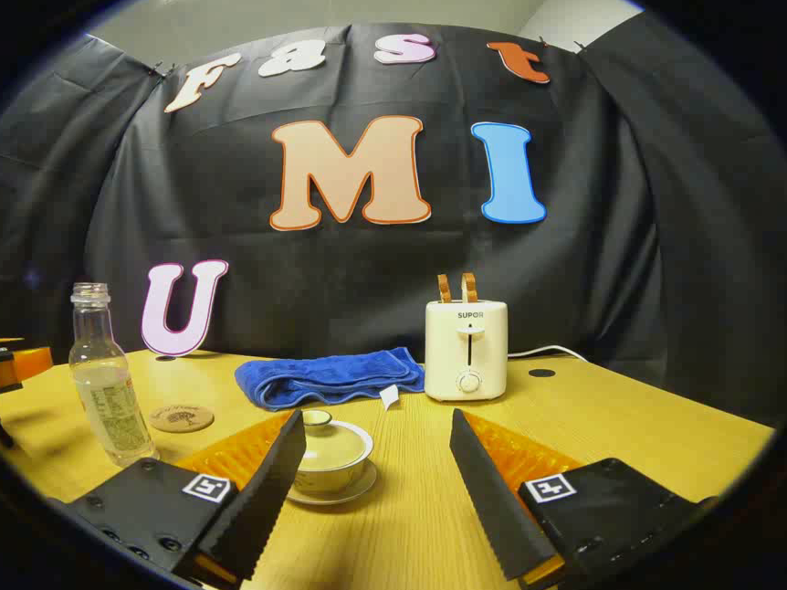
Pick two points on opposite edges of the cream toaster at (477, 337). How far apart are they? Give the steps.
Physical span: about 13.3 cm
Endpoints: (424, 337), (507, 337)
Span in pixels = 507 - 424 = 83 px
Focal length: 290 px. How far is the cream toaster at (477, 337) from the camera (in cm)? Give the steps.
Depth = focal length * physical span / span in pixels = 290 * 13.3 / 83 = 46.5 cm
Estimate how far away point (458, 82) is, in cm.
63.1
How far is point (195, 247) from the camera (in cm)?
72.7
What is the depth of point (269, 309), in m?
0.73
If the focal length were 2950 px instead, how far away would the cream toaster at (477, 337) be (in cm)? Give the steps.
Depth = focal length * physical span / span in pixels = 2950 * 13.3 / 83 = 472.7 cm
